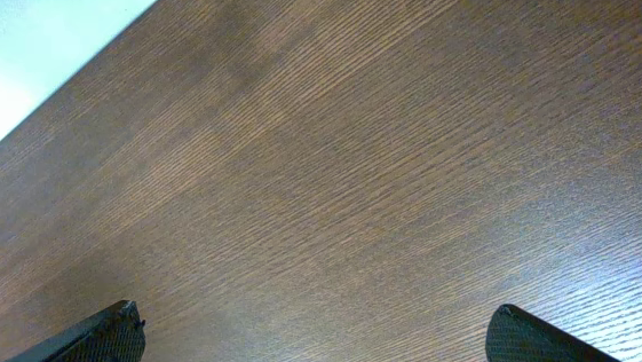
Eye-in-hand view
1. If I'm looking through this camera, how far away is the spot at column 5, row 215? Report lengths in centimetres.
37.4 cm.
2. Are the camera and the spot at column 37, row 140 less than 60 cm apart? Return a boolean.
True
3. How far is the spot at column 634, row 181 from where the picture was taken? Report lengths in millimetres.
238 mm.
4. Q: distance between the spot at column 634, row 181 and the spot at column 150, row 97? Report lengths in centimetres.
36.6 cm.
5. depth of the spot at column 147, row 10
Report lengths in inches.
12.4 in.
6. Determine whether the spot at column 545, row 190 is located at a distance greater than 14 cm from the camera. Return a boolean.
True
